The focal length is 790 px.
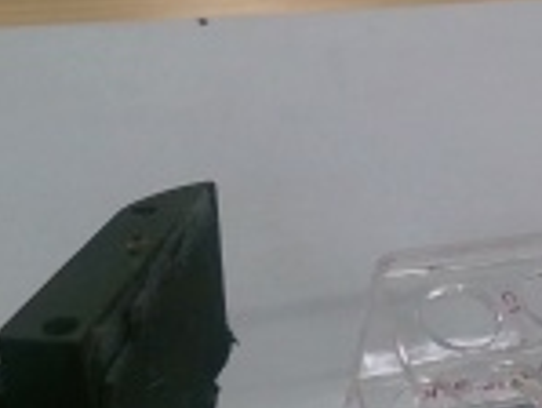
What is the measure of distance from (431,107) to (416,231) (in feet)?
0.245

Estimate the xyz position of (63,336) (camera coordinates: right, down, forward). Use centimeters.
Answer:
(-1.6, 1.1, 6.8)

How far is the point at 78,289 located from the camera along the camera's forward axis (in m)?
0.076

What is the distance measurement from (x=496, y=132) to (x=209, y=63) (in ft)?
0.408

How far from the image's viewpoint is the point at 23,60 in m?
0.338

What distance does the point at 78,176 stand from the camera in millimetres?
290

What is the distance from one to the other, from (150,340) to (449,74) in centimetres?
29.6

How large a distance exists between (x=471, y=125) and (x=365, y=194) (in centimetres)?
6.6

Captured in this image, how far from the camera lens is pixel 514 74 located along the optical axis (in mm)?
353

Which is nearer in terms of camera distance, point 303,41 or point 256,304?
point 256,304

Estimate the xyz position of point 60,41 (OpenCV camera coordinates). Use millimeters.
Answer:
(-85, -67, 348)

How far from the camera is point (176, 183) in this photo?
11.45 inches

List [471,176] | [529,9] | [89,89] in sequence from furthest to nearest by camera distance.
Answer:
[529,9] → [89,89] → [471,176]

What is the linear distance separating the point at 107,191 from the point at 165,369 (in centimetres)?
21.1

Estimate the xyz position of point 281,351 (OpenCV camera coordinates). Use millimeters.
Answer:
(4, 44, 239)

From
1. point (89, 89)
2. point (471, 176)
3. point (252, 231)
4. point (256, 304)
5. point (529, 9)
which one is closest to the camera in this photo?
point (256, 304)

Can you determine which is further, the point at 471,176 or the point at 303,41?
the point at 303,41

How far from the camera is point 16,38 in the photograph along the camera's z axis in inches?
13.74

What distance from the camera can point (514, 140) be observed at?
0.318 meters

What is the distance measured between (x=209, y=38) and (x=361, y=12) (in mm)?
77

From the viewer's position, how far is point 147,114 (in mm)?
317

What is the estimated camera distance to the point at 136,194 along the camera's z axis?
285 millimetres
